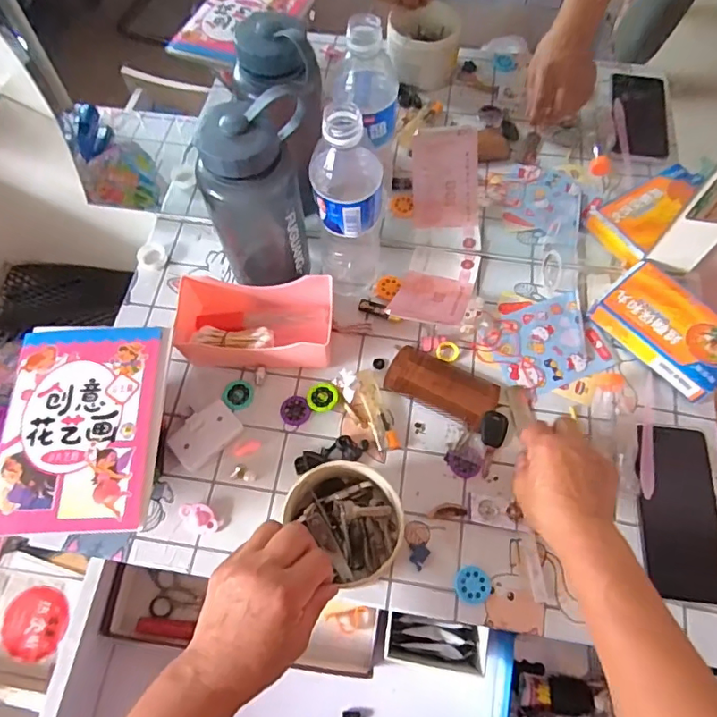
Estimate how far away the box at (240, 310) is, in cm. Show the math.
Edge pixels: (174, 321), (331, 321)
Real size ≈ 16.2 cm
Size in pixels = 331 − 174 = 157 px
Focal length ≈ 520 px
Distance from the camera = focal length × real size / size in pixels = 520 × 16.2 / 157 = 53.7 cm
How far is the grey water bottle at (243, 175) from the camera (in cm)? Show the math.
Edge pixels: (268, 89), (275, 286)
Real size ≈ 18.8 cm
Size in pixels = √((275 − 268)² + (286 − 89)²) = 197 px
Distance from the camera = focal length × real size / size in pixels = 520 × 18.8 / 197 = 49.6 cm
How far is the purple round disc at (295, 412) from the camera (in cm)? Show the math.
Edge pixels: (288, 397), (301, 425)
Real size ≈ 3.1 cm
Size in pixels = √((301 − 288)² + (425 − 397)²) = 31 px
Distance from the camera = focal length × real size / size in pixels = 520 × 3.1 / 31 = 52.0 cm
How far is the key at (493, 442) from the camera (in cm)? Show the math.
Edge pixels: (498, 411), (483, 478)
Real size ≈ 6.7 cm
Size in pixels = √((498 − 483)² + (478 − 411)²) = 69 px
Distance from the camera = focal length × real size / size in pixels = 520 × 6.7 / 69 = 50.5 cm
